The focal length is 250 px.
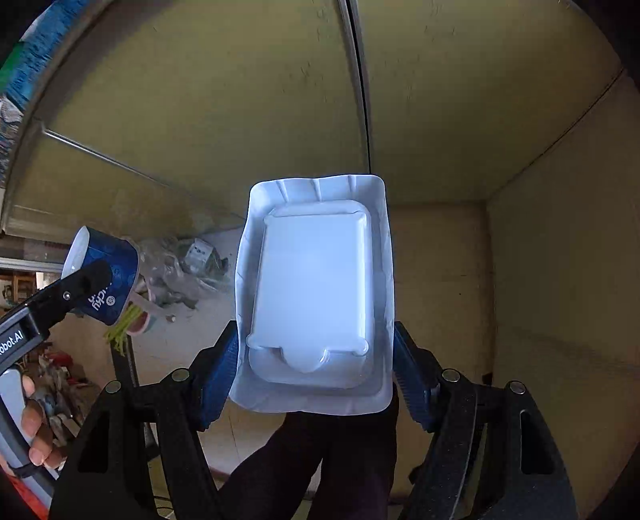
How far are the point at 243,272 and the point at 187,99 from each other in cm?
16.0

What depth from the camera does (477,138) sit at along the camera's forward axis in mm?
223

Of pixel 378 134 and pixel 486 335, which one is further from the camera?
pixel 486 335

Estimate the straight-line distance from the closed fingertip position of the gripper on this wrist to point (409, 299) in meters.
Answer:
0.527

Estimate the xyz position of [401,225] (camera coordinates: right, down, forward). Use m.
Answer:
(0.227, -0.101, 0.604)

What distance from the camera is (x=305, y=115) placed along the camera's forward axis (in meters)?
0.204

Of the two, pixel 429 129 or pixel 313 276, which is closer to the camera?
pixel 313 276

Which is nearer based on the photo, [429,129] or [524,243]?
[429,129]

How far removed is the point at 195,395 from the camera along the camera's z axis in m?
0.064

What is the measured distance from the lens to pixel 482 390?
0.061m

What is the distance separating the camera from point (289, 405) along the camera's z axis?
3.73 inches

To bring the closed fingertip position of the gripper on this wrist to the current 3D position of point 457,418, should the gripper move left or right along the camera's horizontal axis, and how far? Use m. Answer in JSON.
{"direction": "right", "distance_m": 0.038}

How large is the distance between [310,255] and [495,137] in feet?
0.973

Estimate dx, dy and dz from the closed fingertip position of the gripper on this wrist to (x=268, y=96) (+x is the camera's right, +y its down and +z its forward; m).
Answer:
(-0.038, -0.177, 0.040)

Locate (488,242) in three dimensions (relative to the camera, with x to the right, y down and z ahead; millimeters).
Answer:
(475, -60, 545)

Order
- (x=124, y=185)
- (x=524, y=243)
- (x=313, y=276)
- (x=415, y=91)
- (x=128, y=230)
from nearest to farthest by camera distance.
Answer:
(x=313, y=276)
(x=415, y=91)
(x=124, y=185)
(x=524, y=243)
(x=128, y=230)

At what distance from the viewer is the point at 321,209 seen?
0.115 meters

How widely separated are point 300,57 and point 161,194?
1.031 ft

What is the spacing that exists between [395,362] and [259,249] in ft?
0.272

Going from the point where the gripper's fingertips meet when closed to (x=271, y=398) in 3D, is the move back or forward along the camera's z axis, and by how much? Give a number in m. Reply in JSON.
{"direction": "back", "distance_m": 0.033}

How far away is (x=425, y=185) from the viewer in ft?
1.318

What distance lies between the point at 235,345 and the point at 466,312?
0.645 meters

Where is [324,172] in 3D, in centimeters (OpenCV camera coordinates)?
(1.7, -13.5, 34.2)

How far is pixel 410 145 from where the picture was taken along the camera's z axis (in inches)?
10.36

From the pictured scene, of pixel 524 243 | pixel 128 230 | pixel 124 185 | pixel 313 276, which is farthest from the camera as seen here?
pixel 128 230

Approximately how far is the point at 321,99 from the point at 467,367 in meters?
0.698

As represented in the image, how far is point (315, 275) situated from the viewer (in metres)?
0.101
